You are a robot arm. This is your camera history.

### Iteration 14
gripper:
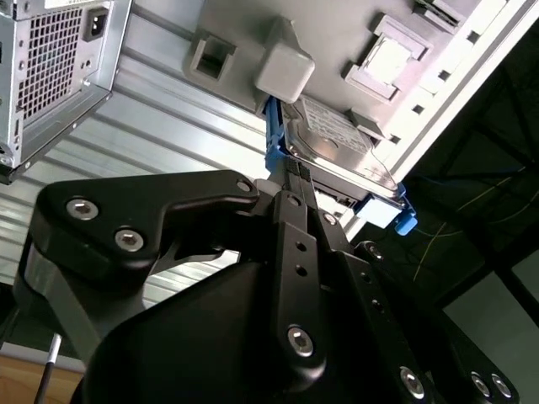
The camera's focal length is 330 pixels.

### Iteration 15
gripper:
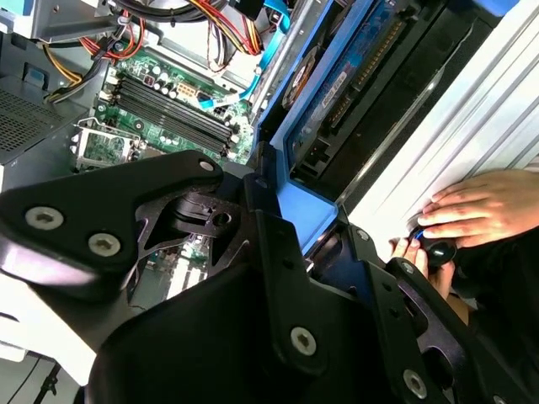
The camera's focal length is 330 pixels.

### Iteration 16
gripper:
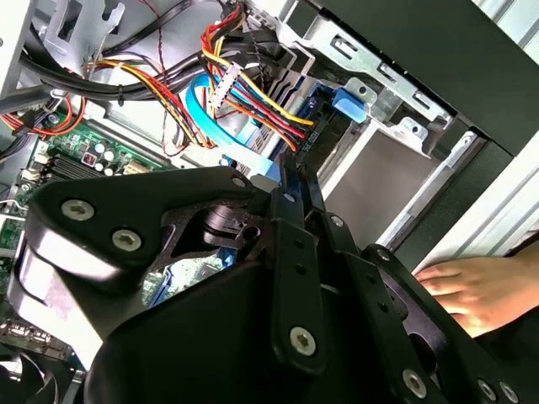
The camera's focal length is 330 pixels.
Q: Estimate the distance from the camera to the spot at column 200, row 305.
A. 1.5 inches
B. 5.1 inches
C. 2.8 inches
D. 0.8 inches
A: C. 2.8 inches
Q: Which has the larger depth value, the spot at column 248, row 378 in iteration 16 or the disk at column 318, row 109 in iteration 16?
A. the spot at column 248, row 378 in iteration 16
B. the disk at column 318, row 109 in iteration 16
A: B. the disk at column 318, row 109 in iteration 16
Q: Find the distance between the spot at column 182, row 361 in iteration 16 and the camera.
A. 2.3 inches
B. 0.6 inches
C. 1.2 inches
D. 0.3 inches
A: A. 2.3 inches
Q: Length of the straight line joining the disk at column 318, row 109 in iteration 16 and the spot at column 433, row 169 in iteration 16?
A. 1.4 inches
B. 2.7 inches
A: B. 2.7 inches
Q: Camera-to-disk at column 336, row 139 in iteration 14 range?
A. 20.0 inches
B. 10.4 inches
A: B. 10.4 inches
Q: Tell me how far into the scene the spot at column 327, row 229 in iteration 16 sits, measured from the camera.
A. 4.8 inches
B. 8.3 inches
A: A. 4.8 inches
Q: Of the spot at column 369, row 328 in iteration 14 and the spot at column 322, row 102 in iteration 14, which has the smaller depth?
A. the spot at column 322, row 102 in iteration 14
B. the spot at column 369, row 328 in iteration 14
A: B. the spot at column 369, row 328 in iteration 14
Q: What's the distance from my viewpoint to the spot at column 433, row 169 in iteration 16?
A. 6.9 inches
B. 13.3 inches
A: A. 6.9 inches
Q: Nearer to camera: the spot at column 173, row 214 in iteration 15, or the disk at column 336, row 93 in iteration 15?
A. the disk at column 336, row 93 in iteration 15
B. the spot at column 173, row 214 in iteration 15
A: B. the spot at column 173, row 214 in iteration 15
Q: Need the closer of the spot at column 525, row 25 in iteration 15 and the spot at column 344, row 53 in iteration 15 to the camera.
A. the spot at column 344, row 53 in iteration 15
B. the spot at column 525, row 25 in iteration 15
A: A. the spot at column 344, row 53 in iteration 15
